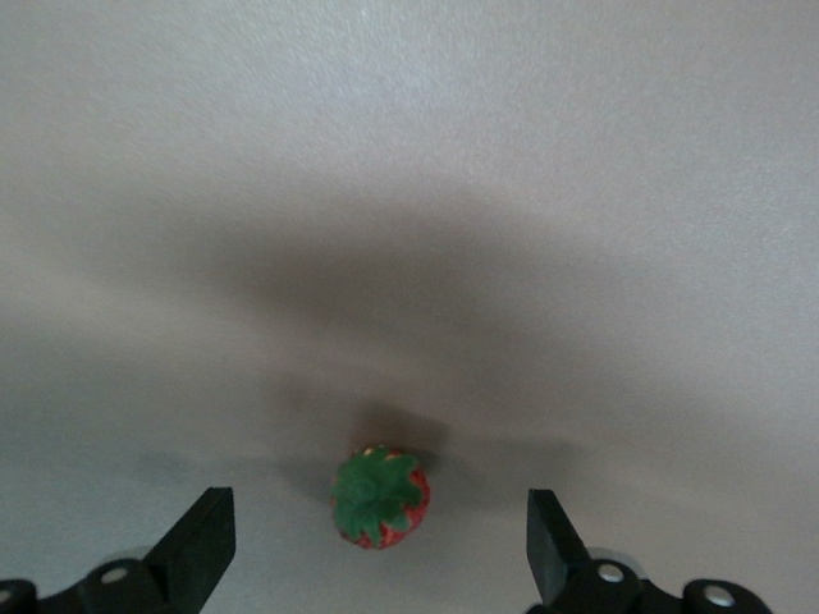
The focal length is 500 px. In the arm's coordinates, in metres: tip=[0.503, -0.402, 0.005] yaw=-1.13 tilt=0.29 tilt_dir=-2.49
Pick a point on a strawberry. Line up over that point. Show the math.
Strawberry: pixel (379, 489)
Going straight down, the gripper lands at: (382, 500)
Offset right in the picture ≈ 0.000 m
Offset up in the picture ≈ 0.012 m
Picture right, in the arm's axes = (cos(yaw), sin(yaw)) = (cos(-1.13), sin(-1.13)) = (0.427, -0.904)
Picture up, in the arm's axes = (-sin(yaw), cos(yaw)) = (0.904, 0.427)
Move = offset right · picture right + offset up · picture up = 0.000 · (0.427, -0.904) + 0.012 · (0.904, 0.427) = (0.011, 0.005) m
New position = tip + move = (0.503, -0.402) + (0.011, 0.005) = (0.514, -0.397) m
Distance to move = √(0.011² + 0.005²) = 0.012 m
Lined up already (within 0.02 m)? 0.012 < 0.02, so yes
